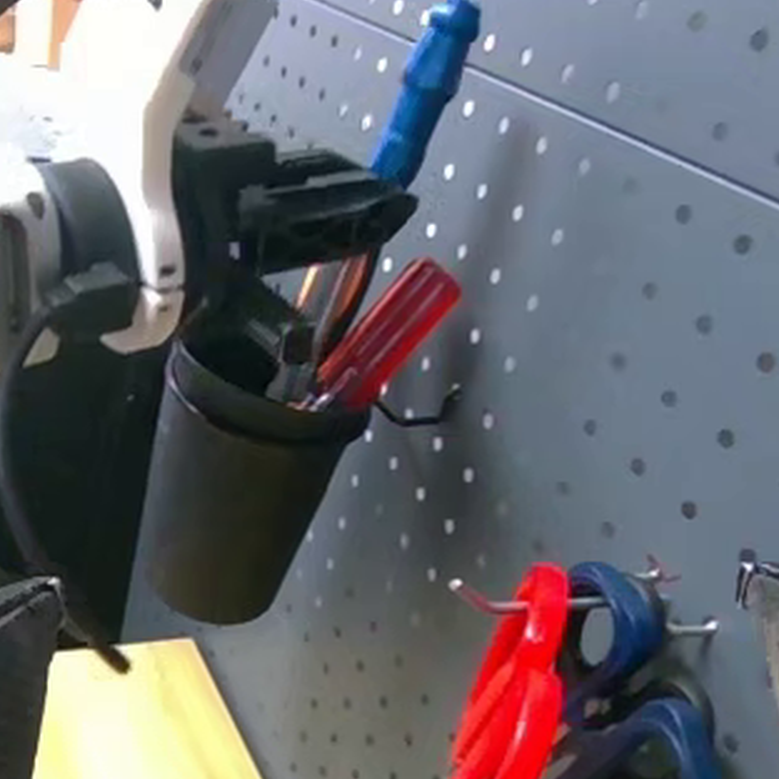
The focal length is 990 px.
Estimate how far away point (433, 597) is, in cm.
40.3
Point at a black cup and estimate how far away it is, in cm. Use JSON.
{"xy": [235, 495], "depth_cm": 37.7}
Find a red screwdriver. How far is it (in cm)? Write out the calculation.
Position in the image: (383, 333)
Opposite edges: (330, 403), (444, 270)
Size in pixels = sqrt((444 - 330)**2 + (403 - 270)**2) = 175 px
Real size ~ 6.4 cm
Distance = focal length * real size / size in pixels = 990 * 6.4 / 175 = 36.2 cm
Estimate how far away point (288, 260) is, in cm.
30.6
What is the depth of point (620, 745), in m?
0.262
